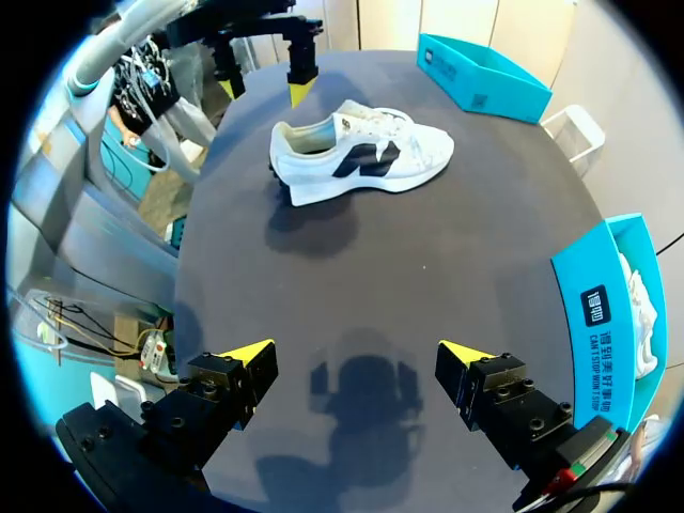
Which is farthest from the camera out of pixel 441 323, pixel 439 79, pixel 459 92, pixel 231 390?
pixel 439 79

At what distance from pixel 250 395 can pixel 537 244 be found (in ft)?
1.387

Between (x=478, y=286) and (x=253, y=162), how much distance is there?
447mm

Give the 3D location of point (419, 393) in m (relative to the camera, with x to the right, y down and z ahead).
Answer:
(0.075, 0.159, 0.233)

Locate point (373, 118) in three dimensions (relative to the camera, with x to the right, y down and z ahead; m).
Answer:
(0.023, -0.205, 0.271)

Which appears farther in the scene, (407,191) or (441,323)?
(407,191)

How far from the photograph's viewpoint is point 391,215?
31.9 centimetres

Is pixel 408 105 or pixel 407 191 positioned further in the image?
pixel 408 105

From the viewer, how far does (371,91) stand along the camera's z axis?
1.512 feet

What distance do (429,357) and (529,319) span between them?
16.9cm

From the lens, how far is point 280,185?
350 mm

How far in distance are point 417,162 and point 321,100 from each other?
0.347 m

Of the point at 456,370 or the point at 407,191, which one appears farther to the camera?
the point at 407,191

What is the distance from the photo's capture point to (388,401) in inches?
9.13

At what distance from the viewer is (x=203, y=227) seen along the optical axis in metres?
0.333

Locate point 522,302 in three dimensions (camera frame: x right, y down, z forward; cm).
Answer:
(24.2, 5.9, 26.2)

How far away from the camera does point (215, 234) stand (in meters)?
0.325

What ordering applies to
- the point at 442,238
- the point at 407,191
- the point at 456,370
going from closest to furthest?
the point at 456,370, the point at 442,238, the point at 407,191

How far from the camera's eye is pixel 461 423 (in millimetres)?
212

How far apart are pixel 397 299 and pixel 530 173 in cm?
40.9

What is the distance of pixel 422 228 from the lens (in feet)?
1.017

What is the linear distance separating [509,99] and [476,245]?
1.513 feet

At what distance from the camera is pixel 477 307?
266 mm
